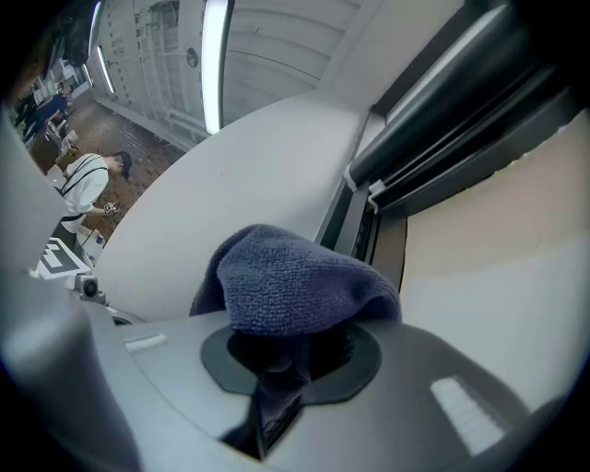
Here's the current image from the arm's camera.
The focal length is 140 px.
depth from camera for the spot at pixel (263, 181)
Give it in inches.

Approx. 9.0 inches

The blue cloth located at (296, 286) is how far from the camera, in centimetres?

Approx. 5.9 centimetres

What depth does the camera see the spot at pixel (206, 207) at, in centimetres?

Approx. 18.4 centimetres

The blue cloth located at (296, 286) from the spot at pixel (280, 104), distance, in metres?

Approx. 0.493 metres

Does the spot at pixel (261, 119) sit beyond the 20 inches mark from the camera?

No

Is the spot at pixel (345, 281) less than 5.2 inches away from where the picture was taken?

Yes

